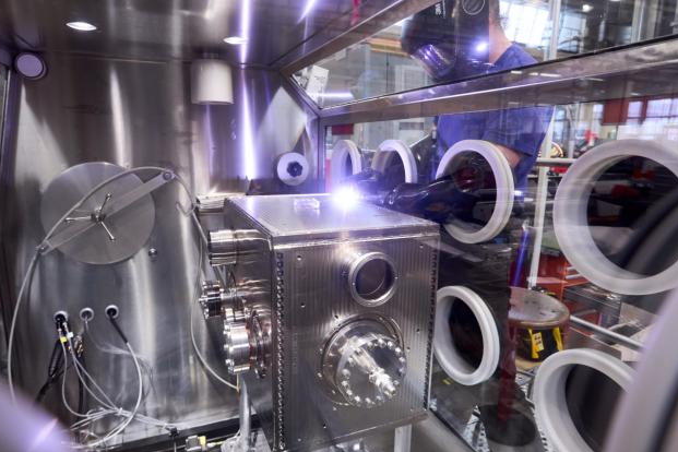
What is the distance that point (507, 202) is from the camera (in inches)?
38.2

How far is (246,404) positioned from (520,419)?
809mm

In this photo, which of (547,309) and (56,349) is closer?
(547,309)

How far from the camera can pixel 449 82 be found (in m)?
1.08

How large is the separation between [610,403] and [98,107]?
1.96m

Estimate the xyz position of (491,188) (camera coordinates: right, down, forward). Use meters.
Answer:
(0.38, -0.09, 1.01)

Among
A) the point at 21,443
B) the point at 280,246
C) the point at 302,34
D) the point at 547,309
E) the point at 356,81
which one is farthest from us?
the point at 356,81

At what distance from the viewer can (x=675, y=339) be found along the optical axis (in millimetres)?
264

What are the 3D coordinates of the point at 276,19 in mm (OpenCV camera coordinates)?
(-184, -609, 1158)

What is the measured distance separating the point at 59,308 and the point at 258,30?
4.76 feet

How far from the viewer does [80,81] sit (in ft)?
5.34

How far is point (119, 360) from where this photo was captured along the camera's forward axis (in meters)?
1.83

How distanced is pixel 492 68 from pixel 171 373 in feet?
6.15

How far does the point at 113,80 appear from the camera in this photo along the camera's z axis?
1.67 m

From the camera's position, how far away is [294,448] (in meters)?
0.86

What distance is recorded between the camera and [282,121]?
1997 mm

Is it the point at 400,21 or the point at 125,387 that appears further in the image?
the point at 125,387

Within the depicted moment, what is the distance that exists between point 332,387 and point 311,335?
13 centimetres

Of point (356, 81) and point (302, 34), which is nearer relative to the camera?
point (302, 34)

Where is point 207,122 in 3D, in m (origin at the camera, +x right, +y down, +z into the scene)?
(-0.61, -0.48, 1.84)

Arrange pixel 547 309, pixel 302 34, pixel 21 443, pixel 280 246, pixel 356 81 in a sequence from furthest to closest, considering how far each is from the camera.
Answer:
pixel 356 81 → pixel 302 34 → pixel 547 309 → pixel 280 246 → pixel 21 443

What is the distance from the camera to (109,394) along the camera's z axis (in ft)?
6.00

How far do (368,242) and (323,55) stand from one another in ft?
3.41
